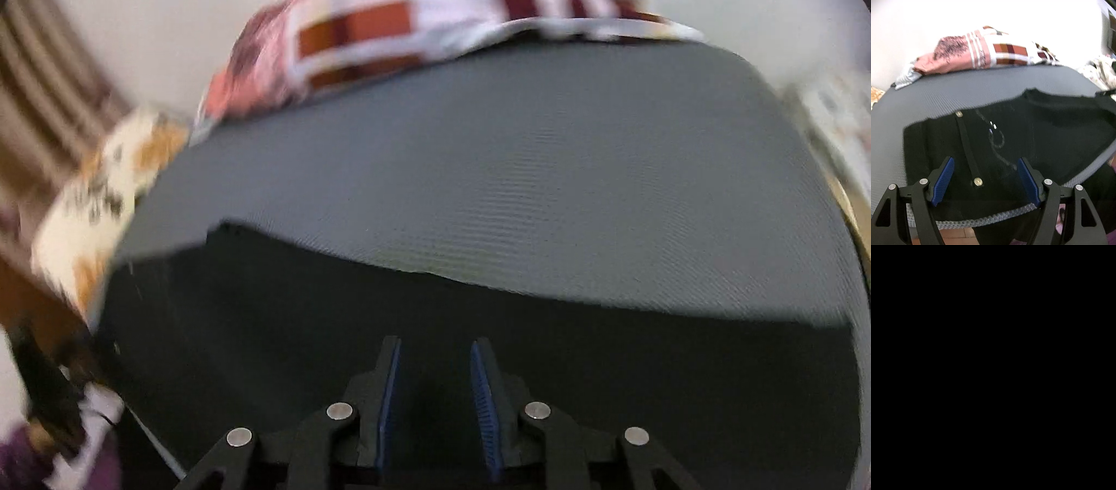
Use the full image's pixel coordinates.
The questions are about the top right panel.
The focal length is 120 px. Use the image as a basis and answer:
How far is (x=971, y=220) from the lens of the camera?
108 millimetres

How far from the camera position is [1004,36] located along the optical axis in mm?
433

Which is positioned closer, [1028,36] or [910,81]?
[910,81]

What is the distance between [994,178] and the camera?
13.9 cm

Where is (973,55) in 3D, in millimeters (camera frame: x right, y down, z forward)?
(-76, -269, 401)

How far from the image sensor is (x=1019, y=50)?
447mm

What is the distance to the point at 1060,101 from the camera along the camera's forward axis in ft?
0.880

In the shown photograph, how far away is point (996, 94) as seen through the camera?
0.321 meters

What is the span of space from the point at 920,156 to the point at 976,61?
410mm

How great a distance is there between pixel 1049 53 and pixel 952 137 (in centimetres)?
74.8

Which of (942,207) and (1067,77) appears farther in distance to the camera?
(1067,77)

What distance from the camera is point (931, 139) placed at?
0.506 ft

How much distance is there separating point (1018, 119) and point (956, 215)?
7.11 inches

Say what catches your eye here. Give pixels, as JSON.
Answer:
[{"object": "grey mesh-covered table", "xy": [950, 97]}]

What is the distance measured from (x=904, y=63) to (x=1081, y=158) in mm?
813

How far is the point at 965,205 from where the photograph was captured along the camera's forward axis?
11.0 cm

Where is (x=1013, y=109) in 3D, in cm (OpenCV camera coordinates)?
(3.8, -2.5, 21.7)

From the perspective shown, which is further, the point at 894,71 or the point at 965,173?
the point at 894,71
